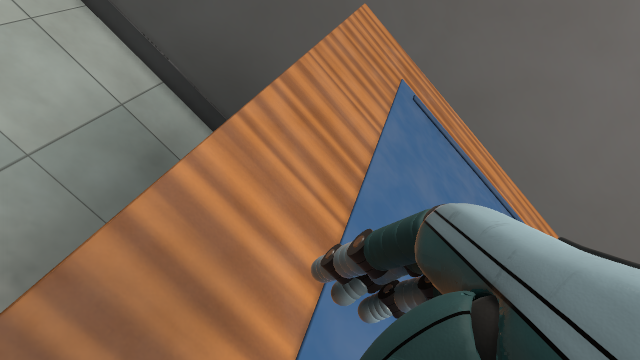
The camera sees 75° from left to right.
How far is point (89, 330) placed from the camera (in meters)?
0.178

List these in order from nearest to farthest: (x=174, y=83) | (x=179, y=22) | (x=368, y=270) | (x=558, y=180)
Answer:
(x=368, y=270) < (x=558, y=180) < (x=179, y=22) < (x=174, y=83)

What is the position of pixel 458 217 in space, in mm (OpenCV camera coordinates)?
(35, 9, 104)

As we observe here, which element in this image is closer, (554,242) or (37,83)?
(554,242)

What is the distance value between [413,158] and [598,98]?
2.586ft

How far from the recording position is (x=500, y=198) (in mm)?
705

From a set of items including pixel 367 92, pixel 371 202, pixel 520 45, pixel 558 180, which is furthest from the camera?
pixel 558 180

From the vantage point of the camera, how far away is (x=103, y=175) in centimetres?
105.0

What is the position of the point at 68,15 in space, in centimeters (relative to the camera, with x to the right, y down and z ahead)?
(-75.0, -49.0, 123.6)

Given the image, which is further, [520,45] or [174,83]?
[174,83]

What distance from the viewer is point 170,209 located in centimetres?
23.8

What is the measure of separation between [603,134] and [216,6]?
110.9 cm

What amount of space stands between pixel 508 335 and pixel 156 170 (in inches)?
47.72

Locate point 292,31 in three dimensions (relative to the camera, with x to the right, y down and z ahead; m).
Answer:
(-0.077, -0.418, 1.168)

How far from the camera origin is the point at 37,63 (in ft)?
3.548

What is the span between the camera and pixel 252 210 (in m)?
0.284

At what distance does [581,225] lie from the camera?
122.4cm

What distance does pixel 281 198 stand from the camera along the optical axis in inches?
12.29

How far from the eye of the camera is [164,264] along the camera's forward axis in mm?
218

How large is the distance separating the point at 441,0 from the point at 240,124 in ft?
2.902

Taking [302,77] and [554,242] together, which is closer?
[554,242]

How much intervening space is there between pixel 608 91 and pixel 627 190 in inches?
11.81

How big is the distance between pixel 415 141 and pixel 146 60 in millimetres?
1095
